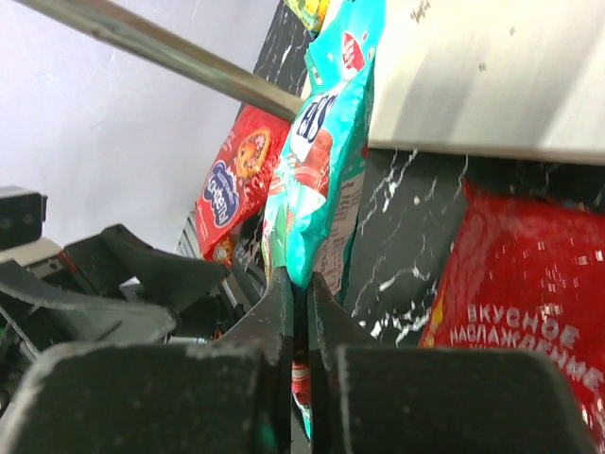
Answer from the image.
| the teal bag at 326,161 depth estimate (m) | 0.118 |
| the surface at 422,285 distance to camera (m) | 0.276 |
| depth reading for the surface at 357,304 (m) | 0.327 |
| the surface at 560,44 distance to camera (m) | 0.165 |
| true distance the surface at 40,218 to the teal bag at 326,161 (m) | 0.281 |
